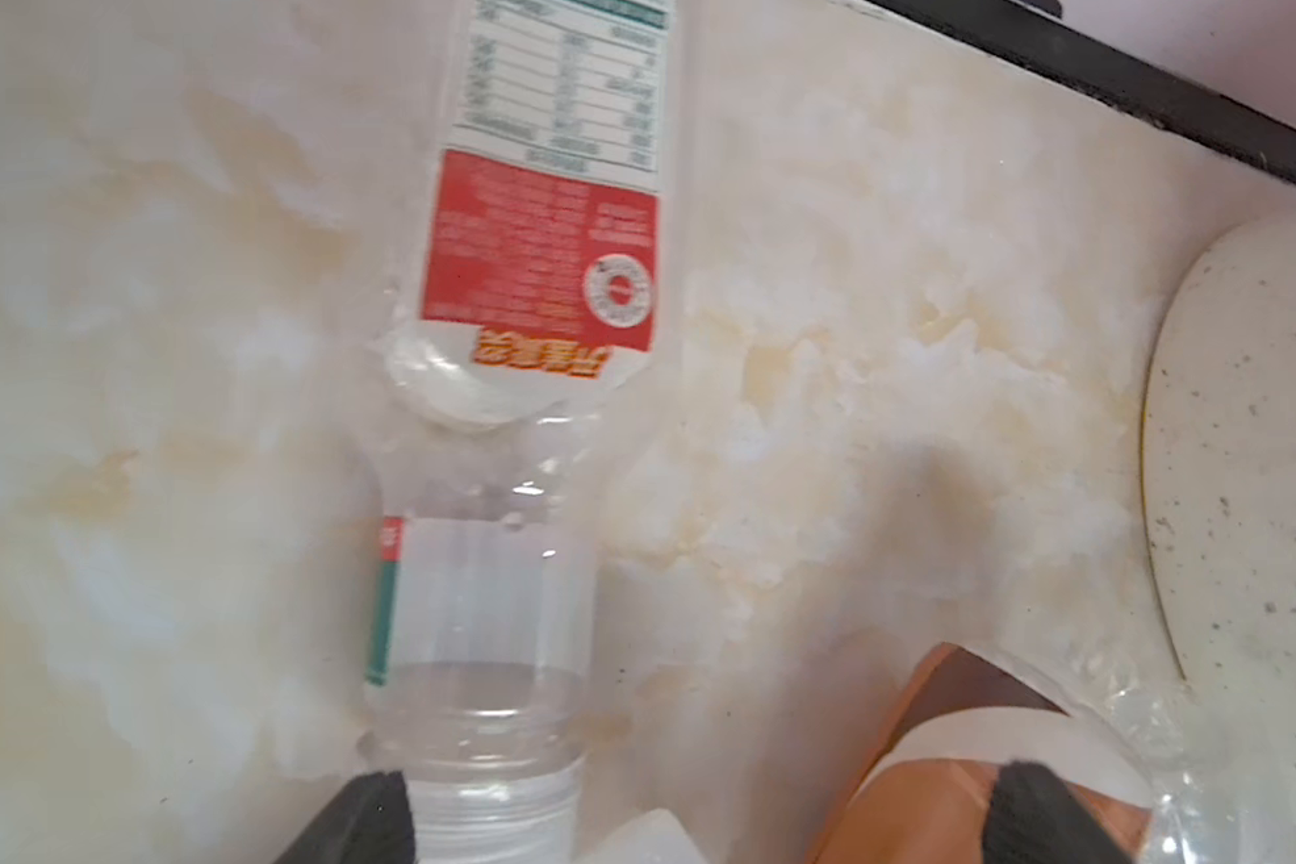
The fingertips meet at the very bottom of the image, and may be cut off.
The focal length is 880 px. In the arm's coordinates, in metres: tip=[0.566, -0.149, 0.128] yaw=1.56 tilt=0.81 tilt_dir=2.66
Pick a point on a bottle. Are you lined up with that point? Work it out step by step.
Bottle: at (525, 301)
Going straight down, the gripper lands at: (494, 710)
Error right in the image ~ -0.005 m, after correcting for the viewing angle (in raw pixels, the point is right of the landing spot)
Error up in the image ~ 0.068 m
Image right, in the arm's axes = (cos(yaw), sin(yaw)) = (cos(1.56), sin(1.56)) = (0.011, 1.000)
Image up, in the arm's axes = (-sin(yaw), cos(yaw)) = (-1.000, 0.011)
Move = error right * image right + error up * image up = -0.005 * (0.011, 1.000) + 0.068 * (-1.000, 0.011) = (-0.068, -0.004) m
Target = tip + move = (0.566, -0.149) + (-0.068, -0.004) = (0.498, -0.153) m
Length of the move = sqrt((-0.068)**2 + (-0.004)**2) = 0.068 m
Lined up (within 0.02 m)? 0.068 >= 0.02, so no
